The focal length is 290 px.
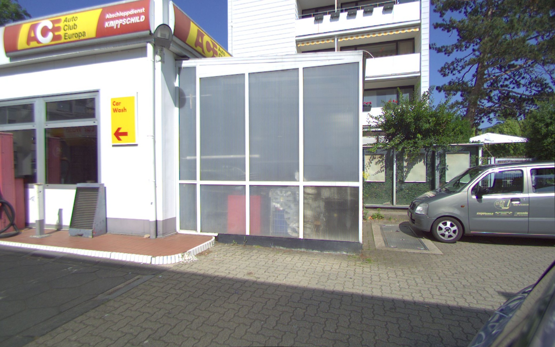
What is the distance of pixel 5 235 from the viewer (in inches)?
218

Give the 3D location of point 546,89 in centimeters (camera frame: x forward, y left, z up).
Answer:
(1543, -1465, 419)

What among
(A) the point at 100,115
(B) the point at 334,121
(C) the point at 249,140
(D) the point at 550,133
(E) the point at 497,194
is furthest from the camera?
(D) the point at 550,133

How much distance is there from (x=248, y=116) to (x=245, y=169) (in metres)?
0.97

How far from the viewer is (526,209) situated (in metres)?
5.45

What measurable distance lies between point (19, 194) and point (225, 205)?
15.4ft

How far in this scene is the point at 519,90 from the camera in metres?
15.8

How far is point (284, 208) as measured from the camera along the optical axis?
17.6 ft

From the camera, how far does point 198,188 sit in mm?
5753

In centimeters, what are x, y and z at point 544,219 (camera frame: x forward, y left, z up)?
(537, -506, -89)

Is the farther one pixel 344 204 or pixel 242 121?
pixel 242 121

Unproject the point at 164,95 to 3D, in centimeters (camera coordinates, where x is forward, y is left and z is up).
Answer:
(557, 212, 139)

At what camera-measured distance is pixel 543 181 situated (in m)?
6.50

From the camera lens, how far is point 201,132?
225 inches

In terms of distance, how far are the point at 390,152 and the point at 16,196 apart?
9.74 metres

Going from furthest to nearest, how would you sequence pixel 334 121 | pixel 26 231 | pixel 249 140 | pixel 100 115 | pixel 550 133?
pixel 550 133 → pixel 26 231 → pixel 100 115 → pixel 249 140 → pixel 334 121

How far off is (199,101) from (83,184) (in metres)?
2.85

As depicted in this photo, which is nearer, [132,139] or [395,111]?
[132,139]

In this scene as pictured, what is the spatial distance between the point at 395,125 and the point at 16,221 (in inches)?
389

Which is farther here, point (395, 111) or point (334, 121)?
point (395, 111)

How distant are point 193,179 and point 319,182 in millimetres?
2538

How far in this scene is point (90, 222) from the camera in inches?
221

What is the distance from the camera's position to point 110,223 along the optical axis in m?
5.84
